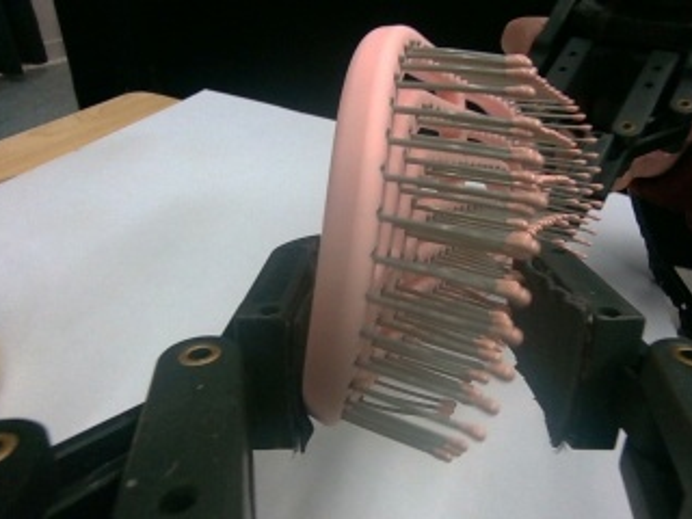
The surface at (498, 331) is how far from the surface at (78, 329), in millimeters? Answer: Roughly 253 mm in a straight line.
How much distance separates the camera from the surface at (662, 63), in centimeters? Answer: 17.6 cm.
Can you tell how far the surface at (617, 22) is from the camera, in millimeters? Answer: Close to 188 mm.
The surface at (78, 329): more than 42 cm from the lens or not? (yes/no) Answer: No.
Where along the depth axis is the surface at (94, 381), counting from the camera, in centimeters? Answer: That's 23.6 cm.
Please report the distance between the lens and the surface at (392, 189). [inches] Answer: The depth is 2.9 in.
